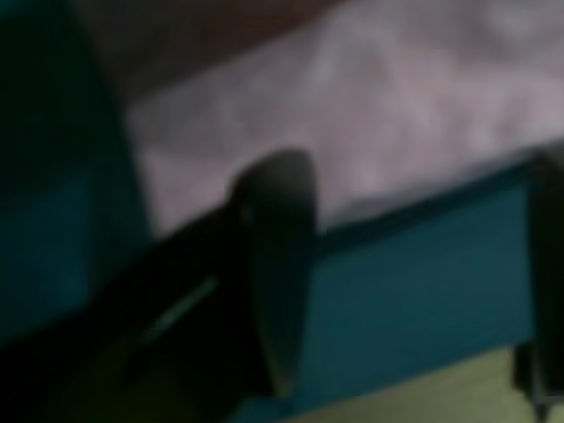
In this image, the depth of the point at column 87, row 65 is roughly 18 centimeters.
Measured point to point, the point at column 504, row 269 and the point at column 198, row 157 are 9 centimeters apart.
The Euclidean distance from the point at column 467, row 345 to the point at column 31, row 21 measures 15 centimeters.
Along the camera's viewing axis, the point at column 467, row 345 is 17 centimeters out.
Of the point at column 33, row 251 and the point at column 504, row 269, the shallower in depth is the point at column 504, row 269.
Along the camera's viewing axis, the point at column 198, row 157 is 17 centimeters out.
